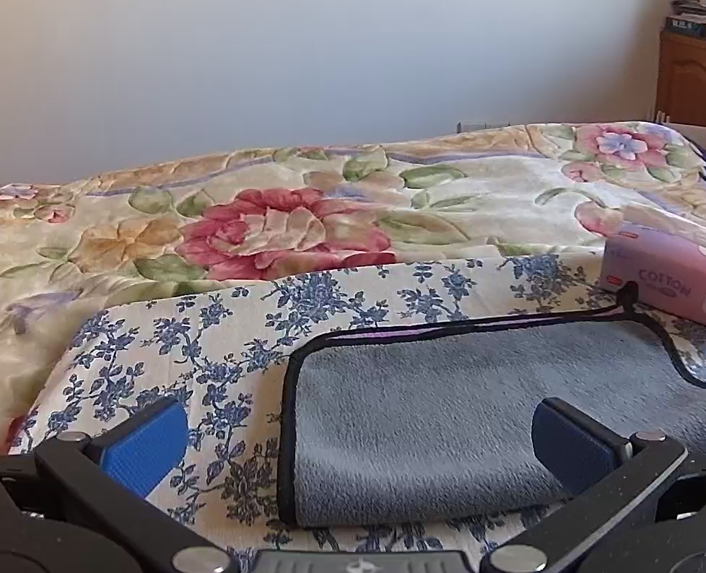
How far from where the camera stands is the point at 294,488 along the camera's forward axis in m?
0.266

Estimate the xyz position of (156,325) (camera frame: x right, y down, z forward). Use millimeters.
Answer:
(-179, 36, 468)

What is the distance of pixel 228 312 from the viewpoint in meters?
0.484

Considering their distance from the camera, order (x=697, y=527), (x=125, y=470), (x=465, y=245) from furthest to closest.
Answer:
(x=465, y=245), (x=125, y=470), (x=697, y=527)

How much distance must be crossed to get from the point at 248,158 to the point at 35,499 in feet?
2.750

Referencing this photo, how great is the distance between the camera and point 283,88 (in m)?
1.550

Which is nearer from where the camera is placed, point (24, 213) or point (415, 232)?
point (415, 232)

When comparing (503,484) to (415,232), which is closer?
(503,484)

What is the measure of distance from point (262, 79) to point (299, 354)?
4.393 feet

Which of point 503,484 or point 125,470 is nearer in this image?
point 125,470

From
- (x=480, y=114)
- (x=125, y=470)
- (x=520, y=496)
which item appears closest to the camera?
(x=125, y=470)

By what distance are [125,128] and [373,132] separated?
31.23 inches

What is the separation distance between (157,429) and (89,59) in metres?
1.681

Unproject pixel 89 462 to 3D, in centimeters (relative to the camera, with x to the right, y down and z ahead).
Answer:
(-4.8, 3.2, 8.6)

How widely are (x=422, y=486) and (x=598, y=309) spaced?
26.3 cm

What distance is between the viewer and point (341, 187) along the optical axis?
0.785 m

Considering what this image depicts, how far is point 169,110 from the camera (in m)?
1.542

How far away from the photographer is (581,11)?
1.484 m

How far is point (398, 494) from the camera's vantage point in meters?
0.265

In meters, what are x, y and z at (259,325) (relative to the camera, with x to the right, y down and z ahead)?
(-0.081, 0.034, 0.462)

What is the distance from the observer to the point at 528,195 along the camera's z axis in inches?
29.32

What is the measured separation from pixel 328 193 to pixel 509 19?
3.729 ft

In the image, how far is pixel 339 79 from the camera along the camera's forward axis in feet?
5.094
